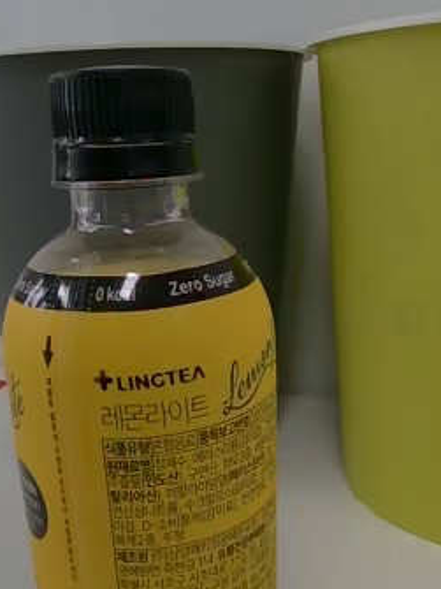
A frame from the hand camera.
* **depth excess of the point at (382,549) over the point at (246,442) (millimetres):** 176
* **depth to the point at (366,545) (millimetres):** 325
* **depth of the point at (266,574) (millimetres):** 163
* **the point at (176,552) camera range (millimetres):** 143
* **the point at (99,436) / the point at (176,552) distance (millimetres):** 32
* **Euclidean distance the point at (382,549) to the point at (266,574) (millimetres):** 182
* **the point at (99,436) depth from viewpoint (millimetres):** 135
